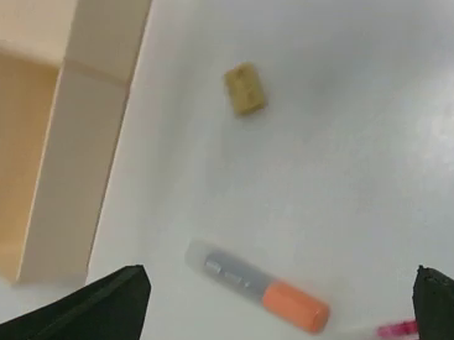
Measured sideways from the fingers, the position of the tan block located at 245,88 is 1.2 in to the left.
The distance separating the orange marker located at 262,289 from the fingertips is 8.4 in.
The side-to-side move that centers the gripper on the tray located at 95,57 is 5.5 in to the left.
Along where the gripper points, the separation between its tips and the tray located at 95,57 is 9.3 in.
